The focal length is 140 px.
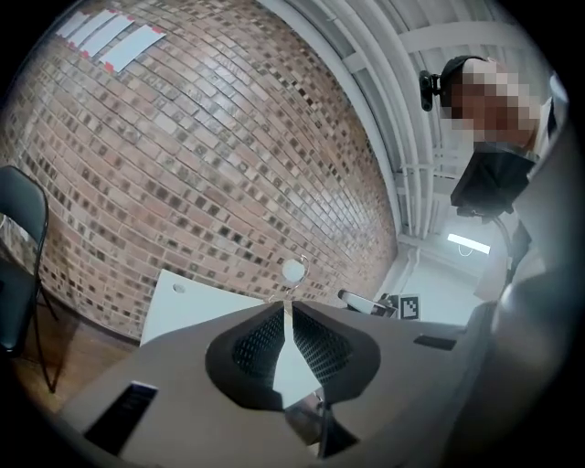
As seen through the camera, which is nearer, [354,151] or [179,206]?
[179,206]

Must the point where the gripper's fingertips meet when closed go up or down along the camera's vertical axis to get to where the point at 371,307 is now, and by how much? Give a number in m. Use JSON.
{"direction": "down", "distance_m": 0.121}

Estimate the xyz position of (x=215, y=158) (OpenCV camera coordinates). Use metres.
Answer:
(-0.325, -0.317, 0.524)

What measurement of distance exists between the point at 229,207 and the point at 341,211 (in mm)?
854

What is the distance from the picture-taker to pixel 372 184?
1279mm

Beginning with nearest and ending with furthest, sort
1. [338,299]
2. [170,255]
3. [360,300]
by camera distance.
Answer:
1. [360,300]
2. [170,255]
3. [338,299]

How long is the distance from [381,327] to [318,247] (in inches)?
40.45

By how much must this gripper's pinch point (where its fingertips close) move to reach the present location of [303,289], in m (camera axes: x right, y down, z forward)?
(0.115, 0.449, 1.012)

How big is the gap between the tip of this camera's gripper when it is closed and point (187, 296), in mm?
596

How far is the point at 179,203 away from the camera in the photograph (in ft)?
1.63

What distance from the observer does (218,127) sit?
19.02 inches

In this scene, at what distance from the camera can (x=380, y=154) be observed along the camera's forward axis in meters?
1.23

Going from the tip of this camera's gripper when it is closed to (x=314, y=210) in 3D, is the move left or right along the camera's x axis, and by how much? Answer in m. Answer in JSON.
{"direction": "right", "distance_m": 0.165}

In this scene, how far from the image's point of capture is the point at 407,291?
232.0 cm

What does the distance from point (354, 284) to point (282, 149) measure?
72.81 inches

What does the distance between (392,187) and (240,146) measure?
6.533 feet

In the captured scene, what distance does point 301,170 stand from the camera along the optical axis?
0.78 m

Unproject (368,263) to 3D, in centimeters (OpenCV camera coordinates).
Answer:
(115.7, 48.3, 182.3)

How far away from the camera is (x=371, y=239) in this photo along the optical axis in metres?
1.62

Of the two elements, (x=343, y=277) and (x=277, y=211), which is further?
(x=343, y=277)

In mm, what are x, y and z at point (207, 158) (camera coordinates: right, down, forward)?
(-353, -313, 508)

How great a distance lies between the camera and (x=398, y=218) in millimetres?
2180

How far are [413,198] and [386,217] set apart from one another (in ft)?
1.65

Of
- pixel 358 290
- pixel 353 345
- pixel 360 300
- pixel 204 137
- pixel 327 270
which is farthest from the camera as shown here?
pixel 358 290

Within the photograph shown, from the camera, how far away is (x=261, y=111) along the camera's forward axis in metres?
0.55

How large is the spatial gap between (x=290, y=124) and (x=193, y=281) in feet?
3.15

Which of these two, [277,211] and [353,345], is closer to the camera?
[353,345]
